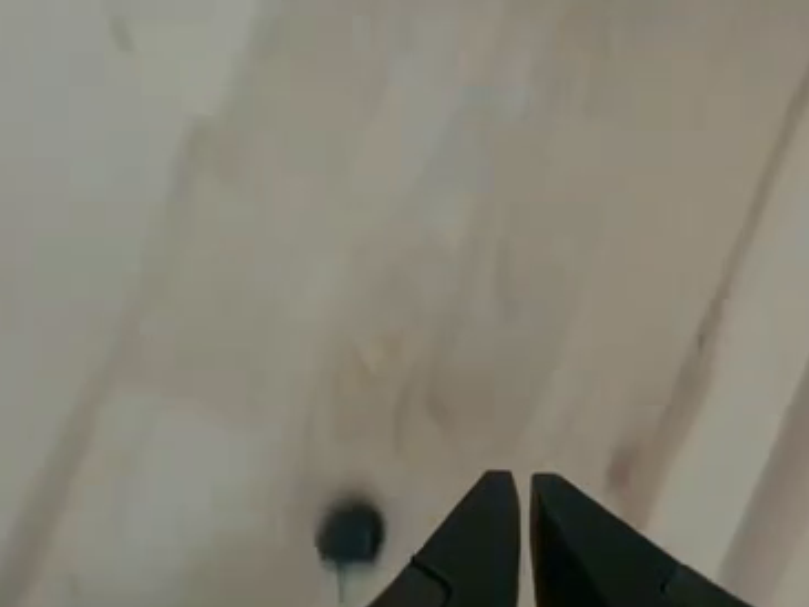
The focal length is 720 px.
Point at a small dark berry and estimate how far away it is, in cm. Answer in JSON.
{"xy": [349, 530], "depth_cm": 25.4}
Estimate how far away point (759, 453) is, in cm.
27.3
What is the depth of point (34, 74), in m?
0.231
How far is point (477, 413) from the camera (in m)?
0.258
